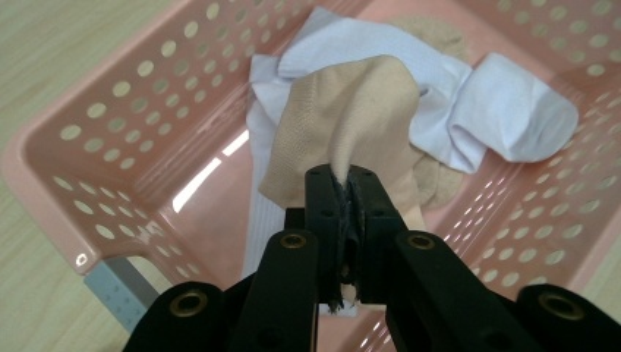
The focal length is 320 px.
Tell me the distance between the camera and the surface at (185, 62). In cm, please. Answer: About 17.2 centimeters.
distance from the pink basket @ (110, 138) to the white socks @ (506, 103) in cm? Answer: About 24.8 centimeters.
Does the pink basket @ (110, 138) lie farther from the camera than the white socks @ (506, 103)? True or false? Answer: False.
